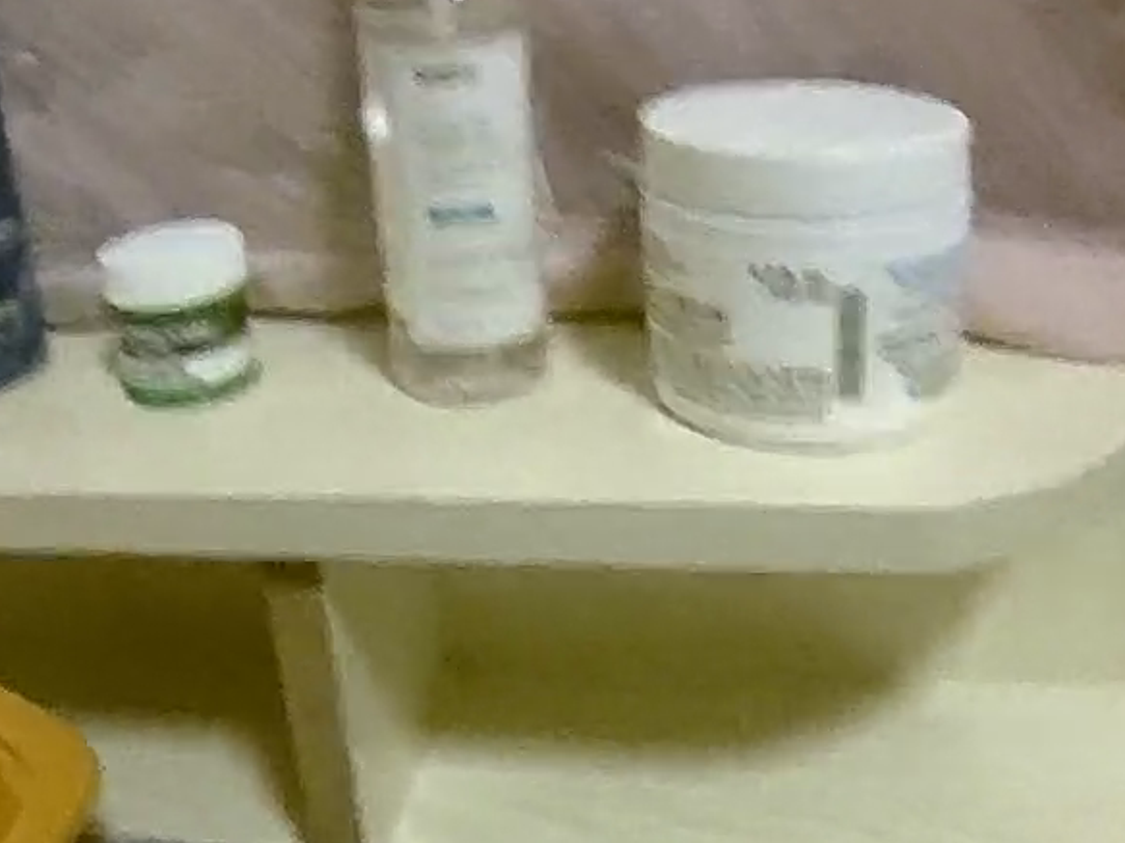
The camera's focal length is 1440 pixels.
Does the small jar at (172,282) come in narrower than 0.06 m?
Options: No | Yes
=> Yes
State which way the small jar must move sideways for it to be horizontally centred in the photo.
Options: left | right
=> right
